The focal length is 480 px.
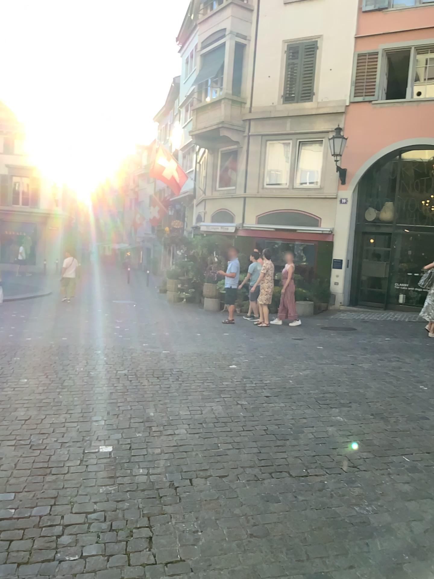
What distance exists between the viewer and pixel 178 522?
249cm

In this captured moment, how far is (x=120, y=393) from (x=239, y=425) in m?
1.33

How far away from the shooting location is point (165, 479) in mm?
2977

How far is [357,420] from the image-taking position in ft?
13.9

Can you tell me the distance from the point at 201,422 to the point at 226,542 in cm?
171

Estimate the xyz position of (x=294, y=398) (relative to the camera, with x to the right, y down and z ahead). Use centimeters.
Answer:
(77, 114, 481)

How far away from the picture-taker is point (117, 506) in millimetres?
2641

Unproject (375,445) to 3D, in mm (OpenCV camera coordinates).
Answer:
(1201, 1225, 3658)

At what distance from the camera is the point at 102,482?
2924mm

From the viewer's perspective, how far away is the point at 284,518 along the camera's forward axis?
256 cm

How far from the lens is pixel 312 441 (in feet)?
12.2

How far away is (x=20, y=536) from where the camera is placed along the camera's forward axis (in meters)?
2.34

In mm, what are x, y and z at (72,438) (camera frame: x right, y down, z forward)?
(-1061, 1148, 3578)

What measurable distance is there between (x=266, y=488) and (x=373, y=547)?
2.42 feet

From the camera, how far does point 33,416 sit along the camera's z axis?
13.2 feet
